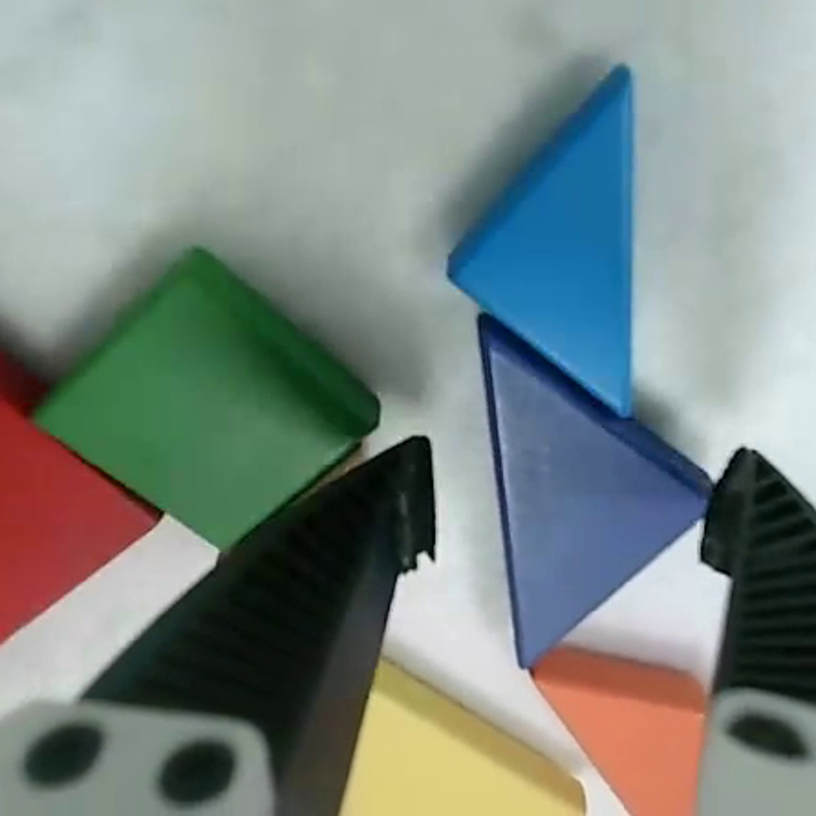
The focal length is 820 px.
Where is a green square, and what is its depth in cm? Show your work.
Position in the image: (205, 396)
Edges: (141, 495), (288, 319)
Apparent size = sqrt((288 - 141)^2 + (495 - 319)^2) = 229 px
True size: about 3.5 cm
Depth = focal length * true size / apparent size = 820 * 3.5 / 229 = 12.5 cm
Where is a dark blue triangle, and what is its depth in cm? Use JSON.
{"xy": [584, 498], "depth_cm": 13.2}
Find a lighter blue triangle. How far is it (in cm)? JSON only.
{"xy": [566, 247], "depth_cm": 11.3}
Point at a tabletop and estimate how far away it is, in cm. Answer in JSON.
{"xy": [154, 86], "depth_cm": 10.5}
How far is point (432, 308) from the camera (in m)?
0.122
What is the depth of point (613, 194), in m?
0.110
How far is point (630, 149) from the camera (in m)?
0.108
